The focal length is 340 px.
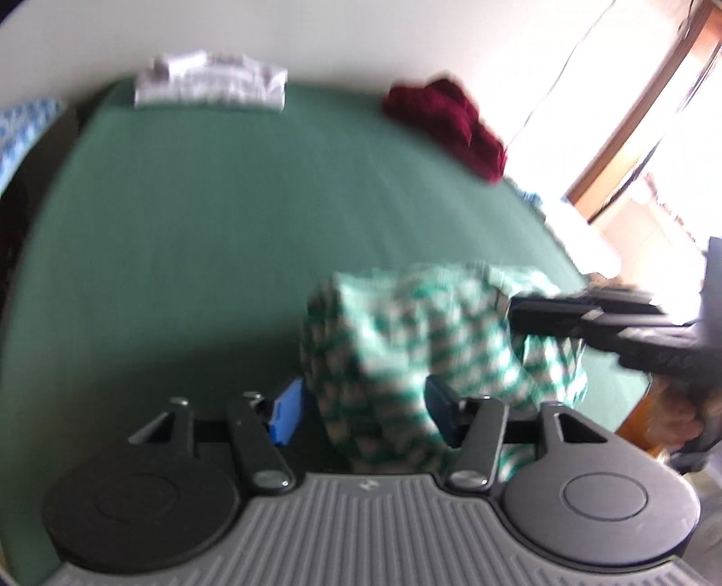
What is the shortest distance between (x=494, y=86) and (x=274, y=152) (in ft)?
2.309

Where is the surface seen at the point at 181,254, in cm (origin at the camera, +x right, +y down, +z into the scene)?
(-15.5, -3.7, 23.8)

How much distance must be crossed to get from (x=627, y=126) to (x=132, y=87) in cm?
170.5

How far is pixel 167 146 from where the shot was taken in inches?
12.04

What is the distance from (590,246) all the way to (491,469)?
1300 mm

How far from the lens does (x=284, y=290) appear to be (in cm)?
26.1

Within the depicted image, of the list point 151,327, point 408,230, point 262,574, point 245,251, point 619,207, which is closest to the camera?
point 262,574

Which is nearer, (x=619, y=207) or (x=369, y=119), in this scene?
(x=369, y=119)

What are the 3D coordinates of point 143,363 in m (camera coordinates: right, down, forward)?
(-0.149, 0.041, 0.178)

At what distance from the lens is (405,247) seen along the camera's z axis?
358 millimetres

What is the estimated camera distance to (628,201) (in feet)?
6.262

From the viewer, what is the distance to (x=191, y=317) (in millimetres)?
213

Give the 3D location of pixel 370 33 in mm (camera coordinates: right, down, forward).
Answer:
(-5, -556, 534)

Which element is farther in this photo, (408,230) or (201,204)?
(408,230)

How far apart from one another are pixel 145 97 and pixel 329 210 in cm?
33.0

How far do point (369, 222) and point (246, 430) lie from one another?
0.307 metres

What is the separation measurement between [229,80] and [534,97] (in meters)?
0.870

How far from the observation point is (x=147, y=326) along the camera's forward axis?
0.634ft

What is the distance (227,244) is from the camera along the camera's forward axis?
10.37 inches

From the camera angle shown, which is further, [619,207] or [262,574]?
[619,207]

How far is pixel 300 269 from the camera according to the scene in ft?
0.921

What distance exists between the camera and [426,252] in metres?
0.368

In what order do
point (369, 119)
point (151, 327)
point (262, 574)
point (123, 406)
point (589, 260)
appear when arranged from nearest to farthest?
point (262, 574)
point (123, 406)
point (151, 327)
point (369, 119)
point (589, 260)
